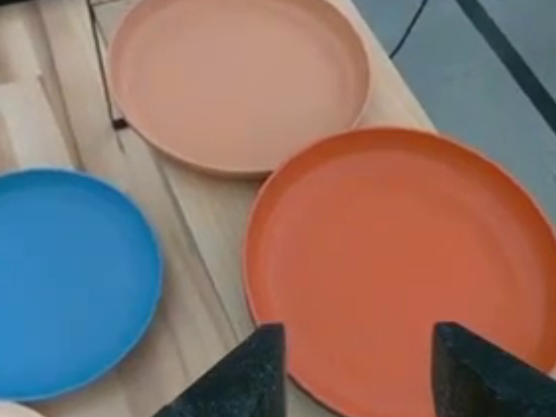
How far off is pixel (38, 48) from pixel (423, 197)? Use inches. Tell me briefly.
The Euclidean distance from pixel (423, 197) to pixel (38, 48) measures 17.3 inches.
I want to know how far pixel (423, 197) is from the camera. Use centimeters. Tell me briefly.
The depth of pixel (423, 197) is 44.0 centimeters.
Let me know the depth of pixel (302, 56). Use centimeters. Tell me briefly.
Seen from the camera, pixel (302, 56) lies at a depth of 51.0 centimeters.
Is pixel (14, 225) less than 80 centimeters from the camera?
Yes.
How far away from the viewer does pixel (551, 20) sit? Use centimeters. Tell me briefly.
Pixel (551, 20) is at a depth of 204.3 centimeters.
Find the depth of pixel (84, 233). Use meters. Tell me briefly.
Looking through the camera, pixel (84, 233) is about 0.555 meters away.
